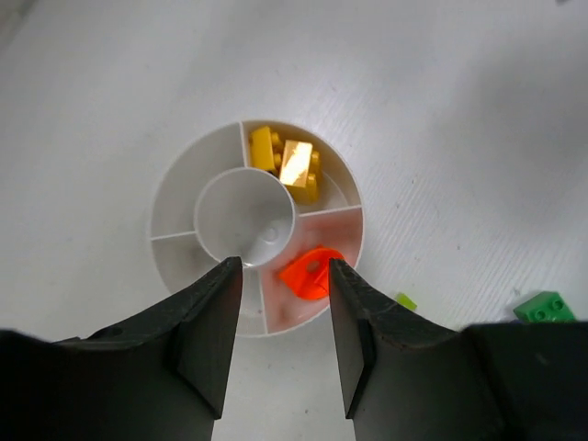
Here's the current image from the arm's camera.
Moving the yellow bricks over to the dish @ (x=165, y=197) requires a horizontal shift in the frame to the left.
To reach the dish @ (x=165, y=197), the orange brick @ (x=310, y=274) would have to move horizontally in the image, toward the left.
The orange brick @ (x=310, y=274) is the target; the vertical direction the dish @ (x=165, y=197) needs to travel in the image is down.
